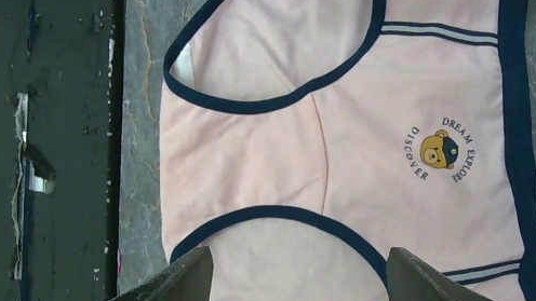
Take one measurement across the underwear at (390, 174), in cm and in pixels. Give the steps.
True size ~ 22.3 cm
Opposite edges: (160, 183), (535, 169)
Size in the image = sqrt((535 - 160)**2 + (183 - 169)**2) = 375 px
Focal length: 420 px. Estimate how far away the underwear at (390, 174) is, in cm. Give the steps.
Distance from the camera = focal length * true size / size in the image = 420 * 22.3 / 375 = 25.0 cm
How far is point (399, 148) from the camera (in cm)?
24.8
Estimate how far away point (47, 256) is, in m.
0.279
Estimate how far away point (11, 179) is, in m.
0.284
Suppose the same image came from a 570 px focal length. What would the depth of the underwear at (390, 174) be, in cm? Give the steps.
Distance from the camera = focal length * true size / size in the image = 570 * 22.3 / 375 = 33.9 cm
